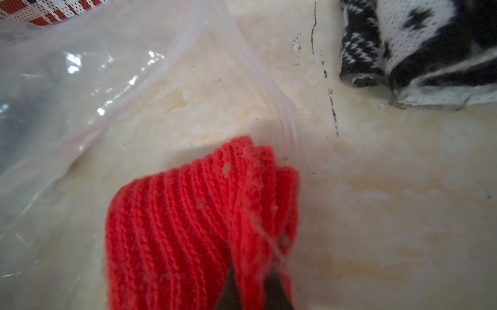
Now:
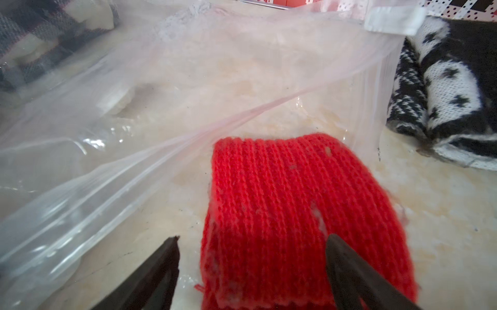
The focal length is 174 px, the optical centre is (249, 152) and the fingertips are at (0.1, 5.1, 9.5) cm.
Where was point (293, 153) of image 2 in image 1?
[201, 183]
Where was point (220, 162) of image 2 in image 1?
[112, 226]
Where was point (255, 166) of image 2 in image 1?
[157, 217]
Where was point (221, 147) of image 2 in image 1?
[115, 204]
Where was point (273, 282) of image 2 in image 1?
out of view
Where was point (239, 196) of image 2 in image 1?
[141, 263]
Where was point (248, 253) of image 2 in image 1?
out of view
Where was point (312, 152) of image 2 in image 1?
[218, 175]
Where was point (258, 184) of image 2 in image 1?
[164, 240]
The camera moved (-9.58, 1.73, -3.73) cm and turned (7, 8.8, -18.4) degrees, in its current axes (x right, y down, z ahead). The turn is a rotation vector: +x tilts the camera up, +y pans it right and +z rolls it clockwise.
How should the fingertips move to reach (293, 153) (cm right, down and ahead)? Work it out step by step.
Same point in image 1: (201, 183)
Lens distortion: small
Corrected for the turn = (201, 183) rotated by (-7, -8.8, 18.4) degrees = (158, 185)
Parallax in x = 158 − 293 = -135 px
Pixels from centre = 158 − 249 = -91 px
Depth = (focal length × move right − pixels from centre × move ahead) ÷ parallax = (174 × (-9.58) − (-91) × (-3.73)) ÷ (-135) = (-1666.92 − 339.43) ÷ (-135) = -2006.35 ÷ (-135) = 14.9 cm
Right of the camera = (x − centre x) × depth ÷ focal length = (293 − 249) × 14.9 ÷ 174 = 3.8 cm
Down from the camera = (y − centre y) × depth ÷ focal length = (153 − 152) × 14.9 ÷ 174 = 0.1 cm
From the fingertips = (right, down, depth) − fingertips = (3.8, 0.1, 14.9) − (0.1, 5.1, 9.5) = (3.7, -5.0, 5.4) cm
Between the fingers? no
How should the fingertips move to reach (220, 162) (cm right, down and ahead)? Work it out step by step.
Same point in image 1: (112, 226)
Lens distortion: small
Corrected for the turn = (112, 226) rotated by (-7, -8.8, 18.4) degrees = (28, 203)
Parallax in x = 28 − 220 = -192 px
Pixels from centre = 28 − 249 = -221 px
Depth = (focal length × move right − pixels from centre × move ahead) ÷ parallax = (174 × (-9.58) − (-221) × (-3.73)) ÷ (-192) = (-1666.92 − 824.33) ÷ (-192) = -2491.25 ÷ (-192) = 13.0 cm
Right of the camera = (x − centre x) × depth ÷ focal length = (220 − 249) × 13.0 ÷ 174 = -2.2 cm
Down from the camera = (y − centre y) × depth ÷ focal length = (162 − 152) × 13.0 ÷ 174 = 0.7 cm
From the fingertips = (right, down, depth) − fingertips = (-2.2, 0.7, 13.0) − (0.1, 5.1, 9.5) = (-2.3, -4.4, 3.5) cm
Between the fingers? no
